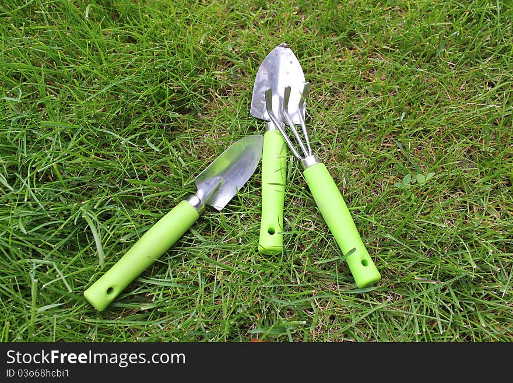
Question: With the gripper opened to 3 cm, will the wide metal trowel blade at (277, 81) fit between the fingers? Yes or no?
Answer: no

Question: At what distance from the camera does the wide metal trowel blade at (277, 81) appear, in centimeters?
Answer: It's about 63.9 cm away.

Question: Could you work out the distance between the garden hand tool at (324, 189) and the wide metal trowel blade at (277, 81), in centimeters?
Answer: About 15.3 cm.

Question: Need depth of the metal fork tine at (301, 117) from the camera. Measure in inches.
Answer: I'd say 24.3 in.

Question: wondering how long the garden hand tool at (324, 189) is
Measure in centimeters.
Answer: Maybe 22.5 cm.

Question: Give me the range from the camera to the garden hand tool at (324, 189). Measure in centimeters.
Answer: Roughly 56.6 cm from the viewpoint.

